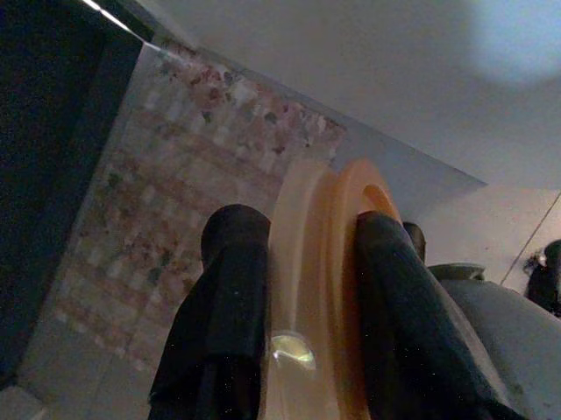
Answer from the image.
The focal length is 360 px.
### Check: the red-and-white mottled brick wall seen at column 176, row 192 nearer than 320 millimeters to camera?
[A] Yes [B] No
B

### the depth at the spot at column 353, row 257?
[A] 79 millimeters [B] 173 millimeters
A

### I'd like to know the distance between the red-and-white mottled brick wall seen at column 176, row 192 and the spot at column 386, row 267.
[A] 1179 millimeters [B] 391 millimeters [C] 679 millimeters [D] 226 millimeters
C

